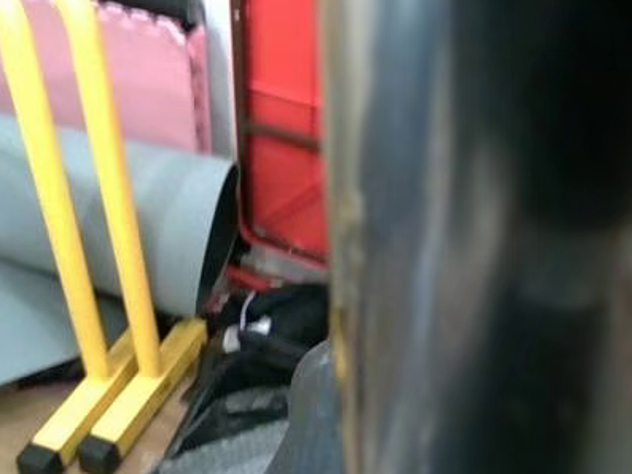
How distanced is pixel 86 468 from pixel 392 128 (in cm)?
102.4

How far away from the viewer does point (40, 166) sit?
32.31 inches

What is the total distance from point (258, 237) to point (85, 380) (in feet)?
1.169

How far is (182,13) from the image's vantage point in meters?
1.003

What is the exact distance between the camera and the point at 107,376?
1.036m

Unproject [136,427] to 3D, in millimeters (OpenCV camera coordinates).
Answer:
(-277, 293, 1007)

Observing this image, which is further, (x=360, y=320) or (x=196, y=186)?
(x=196, y=186)

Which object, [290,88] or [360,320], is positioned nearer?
[360,320]

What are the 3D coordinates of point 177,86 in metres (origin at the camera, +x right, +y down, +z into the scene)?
(-0.217, -0.236, 1.025)

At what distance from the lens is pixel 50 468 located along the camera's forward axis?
93.9cm

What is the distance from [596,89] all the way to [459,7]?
0.050 ft

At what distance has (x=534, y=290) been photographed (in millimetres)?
67

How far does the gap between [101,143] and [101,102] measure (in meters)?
0.055

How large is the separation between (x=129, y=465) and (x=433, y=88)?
103.4cm

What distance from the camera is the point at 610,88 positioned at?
0.200 ft

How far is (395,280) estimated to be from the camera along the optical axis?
72mm

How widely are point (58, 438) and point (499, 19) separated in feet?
3.373

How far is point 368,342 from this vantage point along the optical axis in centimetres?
7.7

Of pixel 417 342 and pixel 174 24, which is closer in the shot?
pixel 417 342

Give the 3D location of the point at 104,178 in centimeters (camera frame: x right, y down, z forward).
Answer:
(-27.2, -7.5, 84.4)

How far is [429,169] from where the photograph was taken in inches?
2.64
